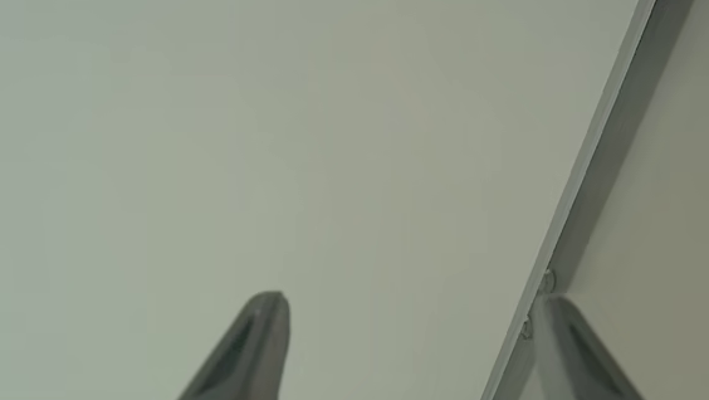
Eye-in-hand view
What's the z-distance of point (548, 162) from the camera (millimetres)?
Roughly 766 mm.
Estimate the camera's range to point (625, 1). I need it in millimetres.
Roughly 688 mm.
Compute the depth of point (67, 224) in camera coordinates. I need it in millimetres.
Roughly 722 mm.
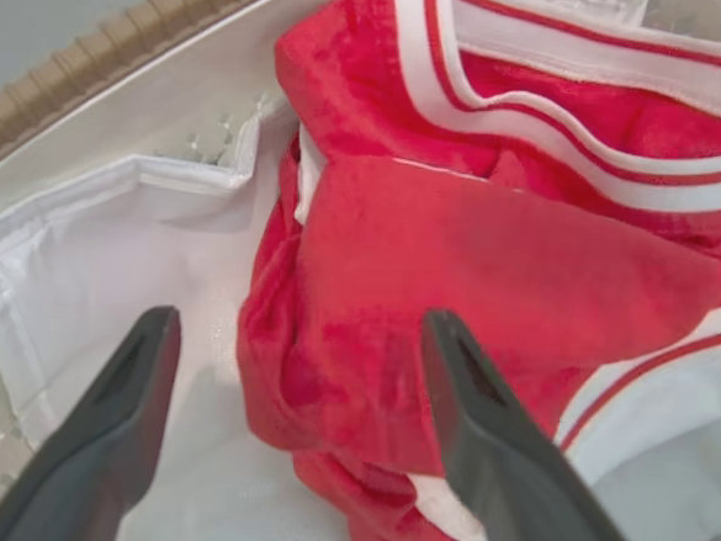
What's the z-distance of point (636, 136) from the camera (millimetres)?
Roughly 228 mm.
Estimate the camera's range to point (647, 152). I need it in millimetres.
Roughly 224 mm.
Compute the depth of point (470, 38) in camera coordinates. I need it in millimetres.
Roughly 204 mm.
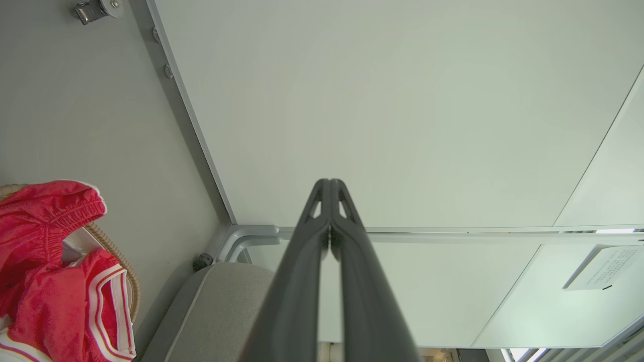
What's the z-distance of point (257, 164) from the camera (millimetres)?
Roughly 768 mm.
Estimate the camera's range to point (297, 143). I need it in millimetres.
Roughly 714 mm.
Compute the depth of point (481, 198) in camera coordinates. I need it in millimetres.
Roughly 769 mm.
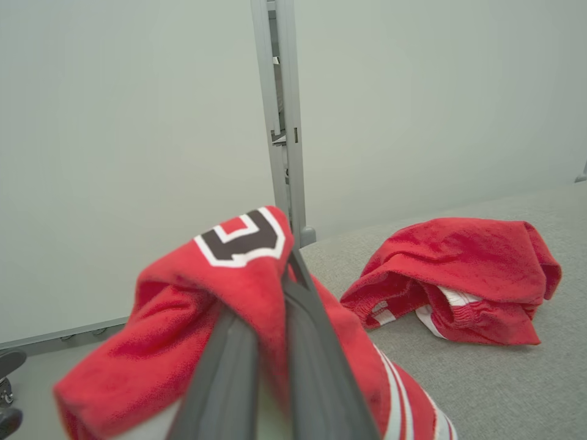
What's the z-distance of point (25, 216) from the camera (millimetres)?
Roughly 613 mm.
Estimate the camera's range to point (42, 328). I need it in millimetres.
Roughly 735 mm.
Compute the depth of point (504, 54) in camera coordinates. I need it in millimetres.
Roughly 760 mm.
